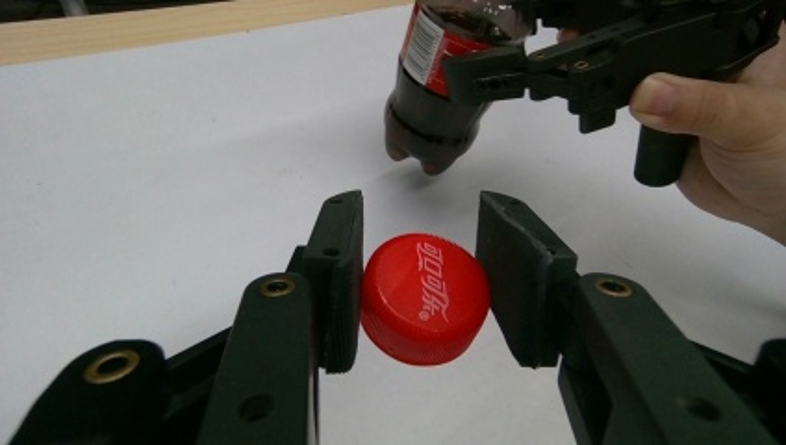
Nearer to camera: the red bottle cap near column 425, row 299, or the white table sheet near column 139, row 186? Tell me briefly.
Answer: The red bottle cap is the nearer one.
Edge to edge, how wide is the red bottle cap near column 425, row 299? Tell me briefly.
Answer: I'd say 2.8 centimetres.
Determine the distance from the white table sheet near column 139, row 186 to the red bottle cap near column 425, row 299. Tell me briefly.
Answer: About 23.8 centimetres, straight-line.
